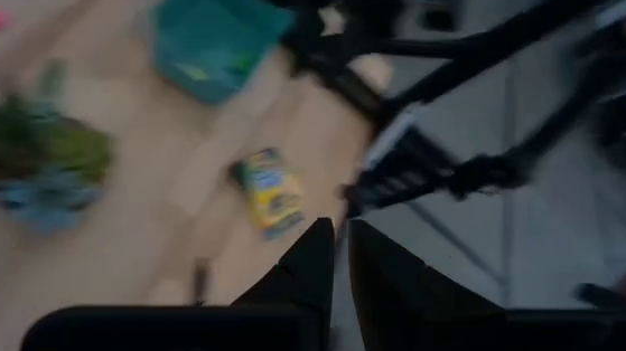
[request] Camera distance of the surface at column 33, row 116?
[reply] 12.8 inches
[request] How far are the surface at column 338, row 125 and the surface at column 480, row 264 from each other?
[reply] 81.6 inches
[request] What's the distance from my viewpoint to the surface at column 274, row 262?
[reply] 19.6 inches
